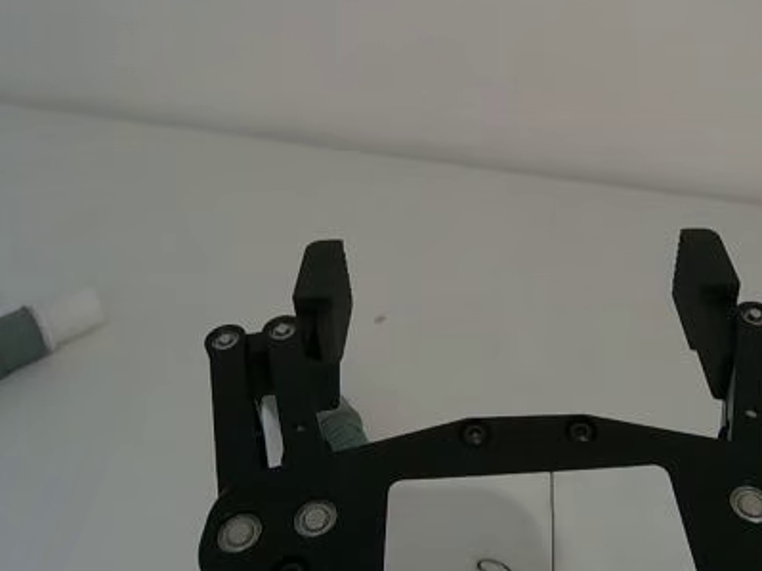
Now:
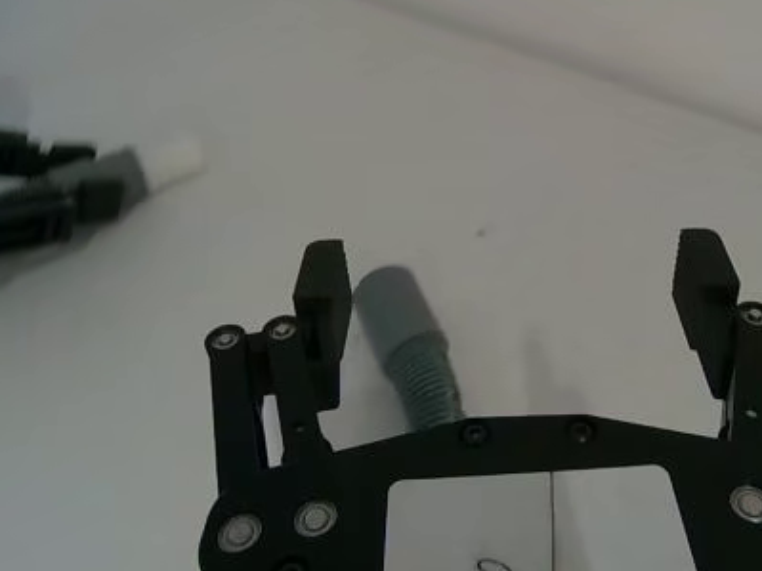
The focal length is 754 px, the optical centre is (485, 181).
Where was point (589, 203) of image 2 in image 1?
[497, 253]
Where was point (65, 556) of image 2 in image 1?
out of view
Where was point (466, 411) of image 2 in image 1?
hidden
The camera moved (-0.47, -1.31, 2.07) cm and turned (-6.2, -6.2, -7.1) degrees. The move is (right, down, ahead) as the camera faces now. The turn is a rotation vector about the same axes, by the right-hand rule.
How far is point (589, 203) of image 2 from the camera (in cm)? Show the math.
Same point in image 1: (497, 253)
Lens distortion: small
With the camera's turn undone = (497, 253) rotated by (6.2, 6.2, 7.1) degrees = (575, 178)
Parallax in y = 178 - 203 = -25 px
Pixels from centre = 178 - 181 = -3 px
Depth = (focal length * move down - pixels from centre * move ahead) / parallax = (754 * (-1.31) - (-3) * 2.07) / (-25) = (-987.74 - (-6.21)) / (-25) = -981.53 / (-25) = 39.3 cm
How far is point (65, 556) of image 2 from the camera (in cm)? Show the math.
Same point in image 1: out of view, so can't triangulate
Depth by eye ~ 24.4 cm
